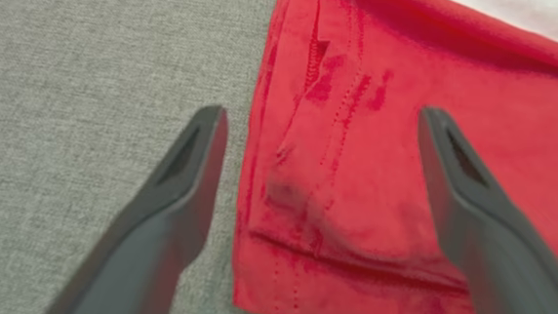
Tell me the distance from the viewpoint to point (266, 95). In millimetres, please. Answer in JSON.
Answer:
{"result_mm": 163}
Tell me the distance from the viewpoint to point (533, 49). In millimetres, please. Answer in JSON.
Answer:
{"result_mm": 170}
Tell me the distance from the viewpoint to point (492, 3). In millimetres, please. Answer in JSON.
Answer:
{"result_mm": 175}
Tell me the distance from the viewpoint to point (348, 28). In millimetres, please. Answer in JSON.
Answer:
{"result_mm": 180}
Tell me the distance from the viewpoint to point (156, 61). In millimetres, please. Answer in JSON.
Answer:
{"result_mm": 173}
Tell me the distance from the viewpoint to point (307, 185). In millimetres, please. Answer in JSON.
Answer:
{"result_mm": 141}
